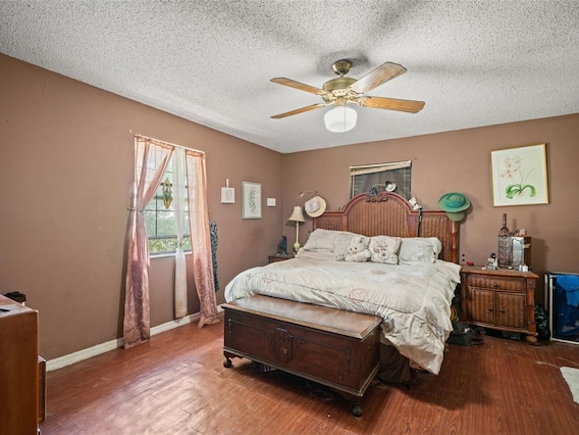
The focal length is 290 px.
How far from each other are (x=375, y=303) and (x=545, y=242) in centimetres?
268

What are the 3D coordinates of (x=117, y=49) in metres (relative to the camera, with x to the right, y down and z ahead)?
(-1.27, -1.24, 2.11)

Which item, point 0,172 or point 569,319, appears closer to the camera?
point 0,172

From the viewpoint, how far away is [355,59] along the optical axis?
2218 millimetres

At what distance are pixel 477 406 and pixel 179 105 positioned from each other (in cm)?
377

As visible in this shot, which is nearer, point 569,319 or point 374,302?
point 374,302

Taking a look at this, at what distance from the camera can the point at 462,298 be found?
3.44 metres

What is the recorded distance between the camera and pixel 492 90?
274 centimetres

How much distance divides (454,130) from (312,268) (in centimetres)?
281

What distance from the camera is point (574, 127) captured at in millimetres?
3314

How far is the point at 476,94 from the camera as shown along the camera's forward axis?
2834 millimetres

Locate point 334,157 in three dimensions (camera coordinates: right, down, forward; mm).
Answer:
(776, -1020, 4913)

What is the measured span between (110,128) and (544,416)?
4231 millimetres

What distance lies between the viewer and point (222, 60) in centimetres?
226

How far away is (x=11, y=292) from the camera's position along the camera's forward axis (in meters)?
2.16

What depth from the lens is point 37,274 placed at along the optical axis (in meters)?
2.37

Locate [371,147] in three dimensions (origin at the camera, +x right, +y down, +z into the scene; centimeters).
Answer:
(131, -111, 457)

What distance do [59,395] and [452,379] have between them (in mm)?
3039

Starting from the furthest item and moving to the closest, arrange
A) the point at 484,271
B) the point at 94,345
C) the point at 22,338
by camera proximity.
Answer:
the point at 484,271 → the point at 94,345 → the point at 22,338

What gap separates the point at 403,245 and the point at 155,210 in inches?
123

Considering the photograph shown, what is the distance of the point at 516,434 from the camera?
1.75 meters

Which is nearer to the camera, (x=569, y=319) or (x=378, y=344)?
(x=378, y=344)

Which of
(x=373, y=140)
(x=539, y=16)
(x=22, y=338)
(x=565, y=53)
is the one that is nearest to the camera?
(x=22, y=338)
